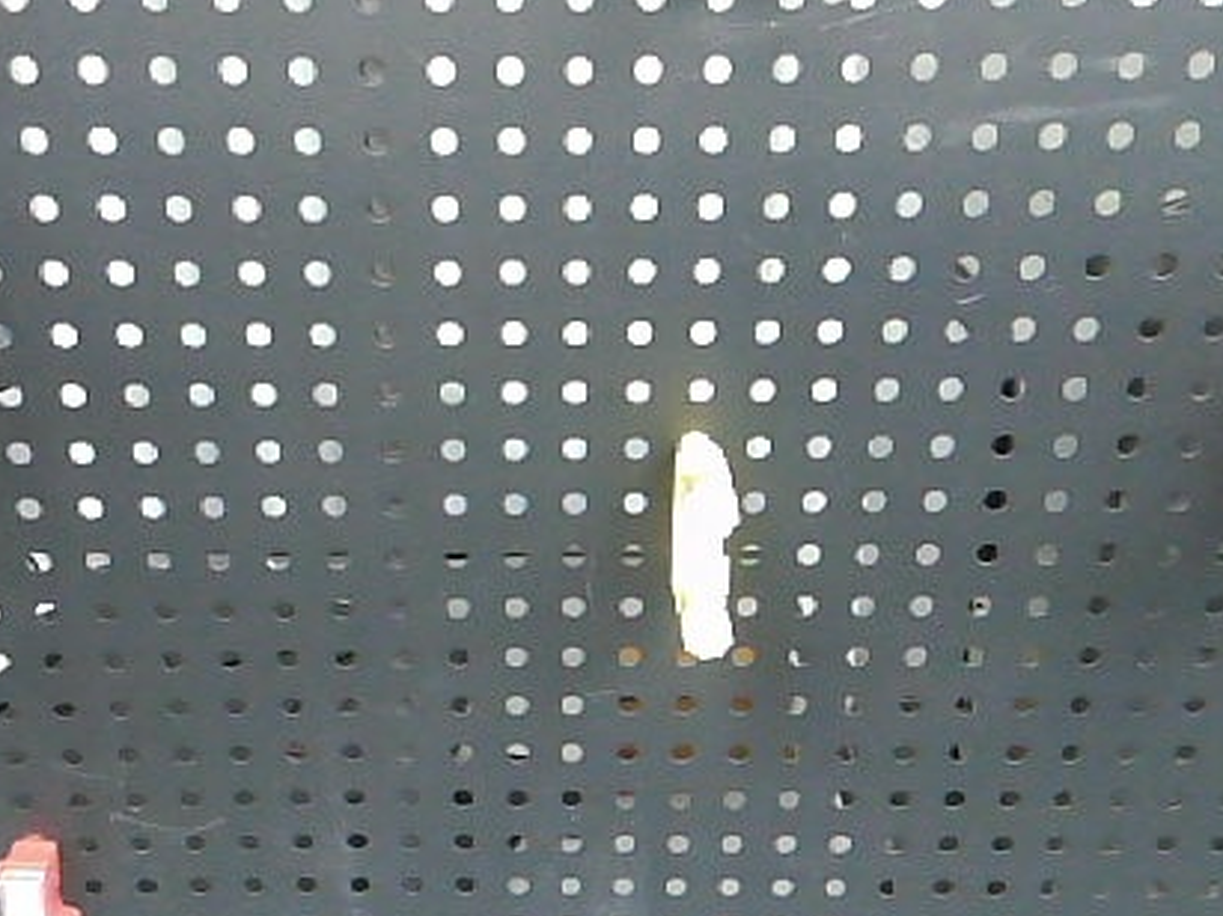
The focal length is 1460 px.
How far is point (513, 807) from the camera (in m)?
0.428
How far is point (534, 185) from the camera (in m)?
0.348
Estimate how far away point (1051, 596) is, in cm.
40.0
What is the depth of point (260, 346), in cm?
36.3
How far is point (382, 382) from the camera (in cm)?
36.9
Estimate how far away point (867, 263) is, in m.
0.356
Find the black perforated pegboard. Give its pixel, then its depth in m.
(316, 278), 0.357 m
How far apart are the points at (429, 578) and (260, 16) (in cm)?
14.7
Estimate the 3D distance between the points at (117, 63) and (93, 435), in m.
0.091
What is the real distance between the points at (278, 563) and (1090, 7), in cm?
24.0
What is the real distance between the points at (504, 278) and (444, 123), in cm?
3.9
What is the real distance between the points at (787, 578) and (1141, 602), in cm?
9.8
